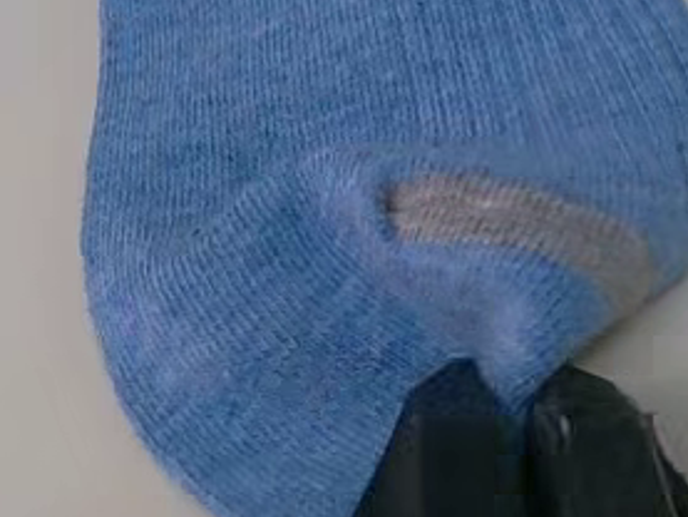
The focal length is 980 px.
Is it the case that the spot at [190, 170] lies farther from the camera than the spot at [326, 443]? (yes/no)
yes
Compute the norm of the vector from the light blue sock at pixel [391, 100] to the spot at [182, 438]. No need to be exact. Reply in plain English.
Close to 2 inches.
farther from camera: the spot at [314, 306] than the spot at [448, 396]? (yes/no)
yes
